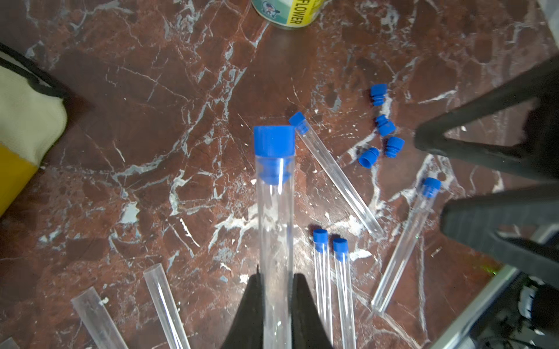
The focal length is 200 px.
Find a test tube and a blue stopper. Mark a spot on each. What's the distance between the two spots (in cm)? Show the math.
Test tube: at (426, 197), depth ~ 23.9 cm
Blue stopper: at (367, 159), depth ~ 21.1 cm
Gap across the image ~ 9.3 cm
Depth gap = 23.9 - 21.1 = 2.8 cm
Total distance = sqrt(gap across the image**2 + depth gap**2) = sqrt(9.3**2 + 2.8**2) = 9.7 cm
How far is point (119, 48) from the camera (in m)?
0.180
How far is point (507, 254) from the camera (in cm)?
7.2
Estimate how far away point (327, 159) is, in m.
0.215
